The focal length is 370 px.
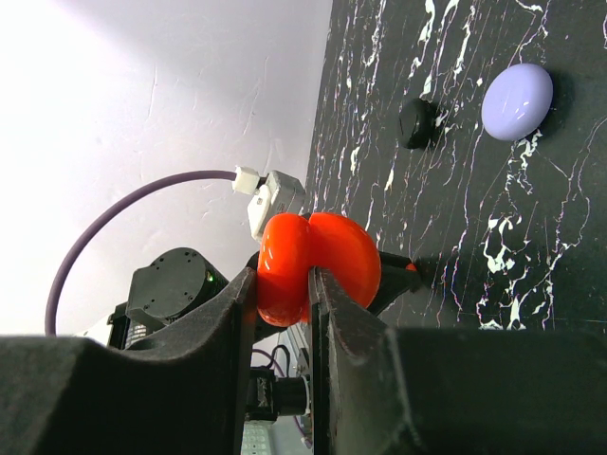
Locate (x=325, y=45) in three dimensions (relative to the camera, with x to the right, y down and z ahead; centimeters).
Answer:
(4.4, -37.8, 75.8)

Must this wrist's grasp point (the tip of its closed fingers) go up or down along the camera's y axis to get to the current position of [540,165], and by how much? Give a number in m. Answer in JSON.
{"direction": "up", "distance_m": 0.059}

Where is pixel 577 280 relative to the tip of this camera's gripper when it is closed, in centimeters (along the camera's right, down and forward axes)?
(16.2, 1.1, 5.9)

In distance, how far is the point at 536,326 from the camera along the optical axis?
23.1cm

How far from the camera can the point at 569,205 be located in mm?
216

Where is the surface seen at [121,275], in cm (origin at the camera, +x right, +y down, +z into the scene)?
(-39.7, 9.7, 80.8)

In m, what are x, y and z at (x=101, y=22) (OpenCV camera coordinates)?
(-0.366, -0.376, 0.663)

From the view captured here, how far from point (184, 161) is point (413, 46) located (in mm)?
516

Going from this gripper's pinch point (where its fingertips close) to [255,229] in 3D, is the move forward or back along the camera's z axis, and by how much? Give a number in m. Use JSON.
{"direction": "forward", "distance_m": 0.132}

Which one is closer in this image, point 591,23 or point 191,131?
point 591,23

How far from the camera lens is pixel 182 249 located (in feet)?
0.93

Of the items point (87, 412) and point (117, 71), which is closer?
point (87, 412)

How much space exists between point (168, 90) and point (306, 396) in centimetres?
62.0

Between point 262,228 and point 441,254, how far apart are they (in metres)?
0.16

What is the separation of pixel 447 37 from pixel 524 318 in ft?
0.86

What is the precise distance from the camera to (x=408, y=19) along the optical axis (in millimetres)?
423

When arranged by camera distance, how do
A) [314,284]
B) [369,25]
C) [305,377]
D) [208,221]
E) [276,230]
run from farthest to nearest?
1. [208,221]
2. [305,377]
3. [369,25]
4. [276,230]
5. [314,284]

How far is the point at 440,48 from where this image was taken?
1.168 feet

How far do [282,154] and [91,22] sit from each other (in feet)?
1.38

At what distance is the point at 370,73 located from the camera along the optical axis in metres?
0.52

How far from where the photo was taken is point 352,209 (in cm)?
54.2

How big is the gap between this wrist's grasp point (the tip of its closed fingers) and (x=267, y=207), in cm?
13.0

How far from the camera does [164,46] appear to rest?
2.286ft

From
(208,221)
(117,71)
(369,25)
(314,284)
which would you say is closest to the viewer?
(314,284)

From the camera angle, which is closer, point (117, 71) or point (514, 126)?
point (514, 126)

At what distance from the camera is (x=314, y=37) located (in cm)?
74.9

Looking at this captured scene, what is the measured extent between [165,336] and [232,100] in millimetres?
742
